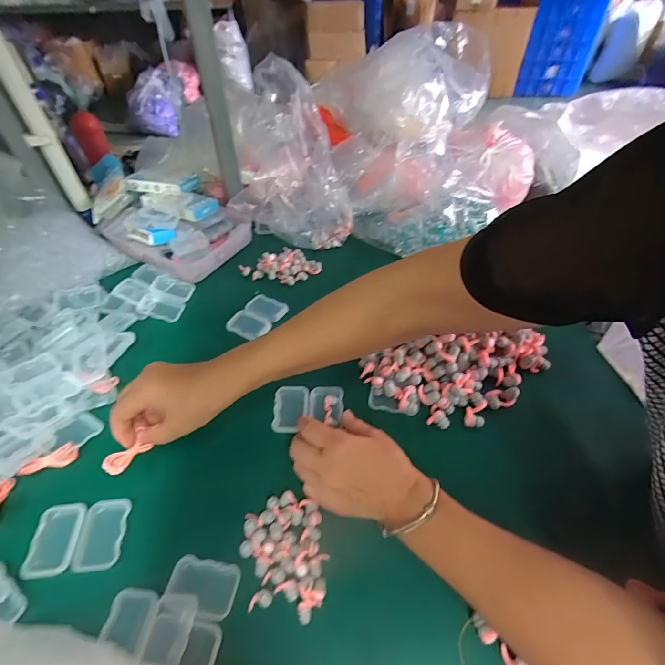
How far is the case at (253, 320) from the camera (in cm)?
52.8
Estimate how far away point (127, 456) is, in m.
0.347
